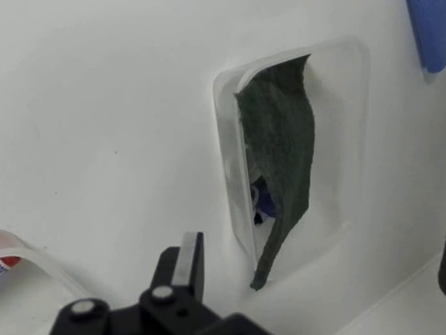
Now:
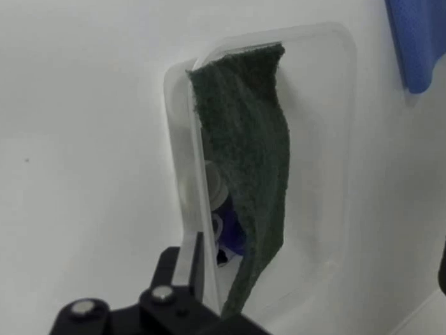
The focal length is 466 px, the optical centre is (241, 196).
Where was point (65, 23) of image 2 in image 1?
[141, 50]
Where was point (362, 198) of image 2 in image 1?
[382, 165]
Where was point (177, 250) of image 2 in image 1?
on the gripper
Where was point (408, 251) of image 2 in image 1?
[425, 209]
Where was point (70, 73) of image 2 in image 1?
[144, 86]
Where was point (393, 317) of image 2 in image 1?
[410, 265]
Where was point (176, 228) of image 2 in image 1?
[221, 196]
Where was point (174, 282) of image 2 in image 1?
on the gripper
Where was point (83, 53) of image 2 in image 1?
[153, 71]
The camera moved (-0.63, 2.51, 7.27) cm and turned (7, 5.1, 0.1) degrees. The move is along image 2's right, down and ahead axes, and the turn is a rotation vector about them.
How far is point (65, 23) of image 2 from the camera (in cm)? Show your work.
Match in image 1: (141, 50)
Lens distortion: small
With the camera's turn undone = (141, 50) rotated by (-7, -5.1, -0.1) degrees = (100, 108)
Parallax in y = 108 - 23 = 85 px
Pixels from centre = 108 - 196 = -88 px
Depth = (focal length * move down - pixels from centre * move ahead) / parallax = (466 * 2.51 - (-88) * 7.27) / 85 = (1169.66 - (-639.76)) / 85 = 1809.42 / 85 = 21.3 cm
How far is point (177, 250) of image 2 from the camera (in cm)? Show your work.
Match in image 1: it moves with the camera, so can't triangulate
Depth: about 14.5 cm
